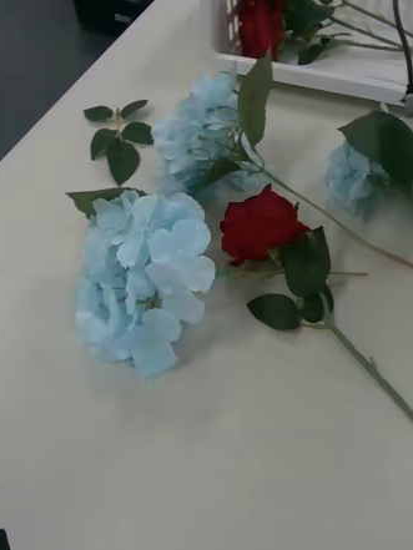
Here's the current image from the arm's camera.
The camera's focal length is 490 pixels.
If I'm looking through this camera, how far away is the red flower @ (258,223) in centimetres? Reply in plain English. The picture puts the red flower @ (258,223) at a depth of 47 cm.
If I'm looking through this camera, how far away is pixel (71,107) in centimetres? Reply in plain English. The picture puts pixel (71,107) at a depth of 69 cm.
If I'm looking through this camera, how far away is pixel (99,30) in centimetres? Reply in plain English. The picture puts pixel (99,30) at a depth of 235 cm.
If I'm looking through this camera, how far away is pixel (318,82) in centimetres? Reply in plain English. The picture puts pixel (318,82) at a depth of 67 cm.
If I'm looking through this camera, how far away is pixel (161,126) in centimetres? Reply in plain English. The picture puts pixel (161,126) at a depth of 54 cm.
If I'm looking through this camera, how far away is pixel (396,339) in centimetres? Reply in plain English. The picture puts pixel (396,339) at a depth of 45 cm.
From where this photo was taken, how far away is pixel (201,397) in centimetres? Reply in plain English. Pixel (201,397) has a depth from the camera of 43 cm.
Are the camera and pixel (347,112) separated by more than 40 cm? yes
